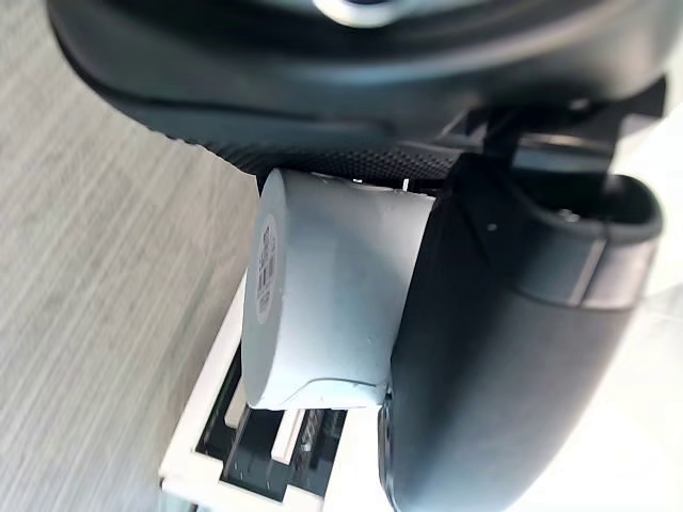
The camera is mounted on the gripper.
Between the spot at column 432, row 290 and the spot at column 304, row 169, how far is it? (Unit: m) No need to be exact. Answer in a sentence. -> The distance of the spot at column 304, row 169 from the spot at column 432, row 290 is about 0.05 m.
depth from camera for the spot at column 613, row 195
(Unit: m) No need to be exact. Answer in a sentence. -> Measured from the camera, the spot at column 613, row 195 is 0.05 m away.
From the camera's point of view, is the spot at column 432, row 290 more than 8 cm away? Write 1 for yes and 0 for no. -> 0
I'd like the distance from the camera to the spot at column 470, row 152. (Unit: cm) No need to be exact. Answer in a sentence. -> The range from the camera to the spot at column 470, row 152 is 5 cm.
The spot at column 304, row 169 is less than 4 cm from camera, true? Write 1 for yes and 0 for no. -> 0
